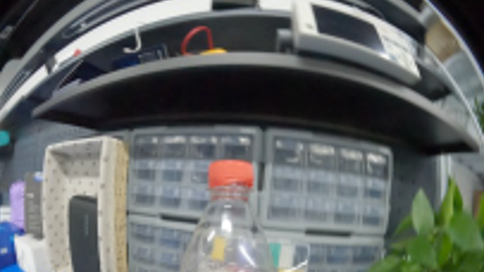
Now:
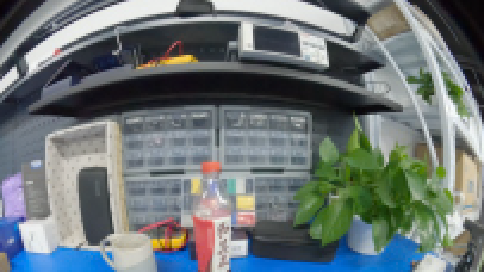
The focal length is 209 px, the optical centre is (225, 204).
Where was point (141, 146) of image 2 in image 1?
[153, 177]
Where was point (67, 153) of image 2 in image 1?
[71, 172]
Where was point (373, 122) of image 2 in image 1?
[444, 167]
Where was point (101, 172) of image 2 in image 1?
[92, 205]
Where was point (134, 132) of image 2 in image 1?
[146, 156]
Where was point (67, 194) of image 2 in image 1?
[67, 219]
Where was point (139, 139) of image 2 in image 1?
[151, 167]
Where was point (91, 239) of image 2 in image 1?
out of view
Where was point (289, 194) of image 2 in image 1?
[353, 267]
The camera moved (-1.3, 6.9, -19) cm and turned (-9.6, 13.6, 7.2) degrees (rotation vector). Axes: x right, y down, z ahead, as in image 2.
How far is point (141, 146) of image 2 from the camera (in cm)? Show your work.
Match in image 1: (153, 177)
Lens distortion: too large to triangulate
Depth ≈ 54.1 cm
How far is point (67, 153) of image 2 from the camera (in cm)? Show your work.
Match in image 1: (71, 172)
Lens distortion: too large to triangulate
Depth ≈ 49.6 cm
